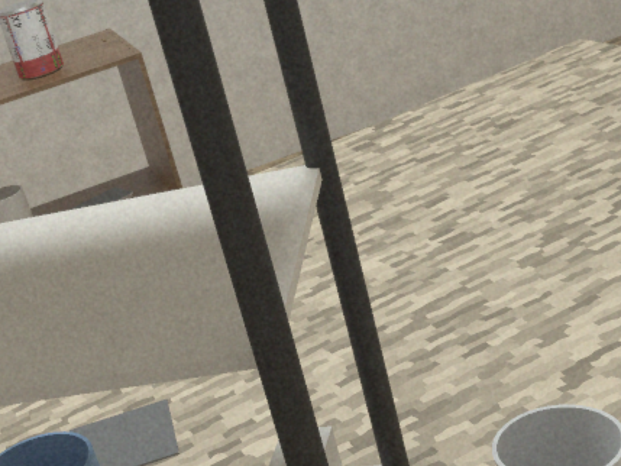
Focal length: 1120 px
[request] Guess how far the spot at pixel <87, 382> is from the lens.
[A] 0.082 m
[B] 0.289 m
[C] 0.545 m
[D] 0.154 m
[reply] C
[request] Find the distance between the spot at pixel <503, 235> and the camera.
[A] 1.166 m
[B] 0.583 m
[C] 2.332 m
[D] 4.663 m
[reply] A
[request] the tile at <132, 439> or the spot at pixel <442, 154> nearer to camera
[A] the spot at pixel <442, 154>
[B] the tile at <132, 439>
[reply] B
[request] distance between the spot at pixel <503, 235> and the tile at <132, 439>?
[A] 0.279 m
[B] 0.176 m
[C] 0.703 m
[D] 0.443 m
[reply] D
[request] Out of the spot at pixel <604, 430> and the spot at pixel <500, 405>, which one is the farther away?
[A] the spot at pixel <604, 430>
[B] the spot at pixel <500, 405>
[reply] B
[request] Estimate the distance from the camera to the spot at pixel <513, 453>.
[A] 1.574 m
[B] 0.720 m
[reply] B
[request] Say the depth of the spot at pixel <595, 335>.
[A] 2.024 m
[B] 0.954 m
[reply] B
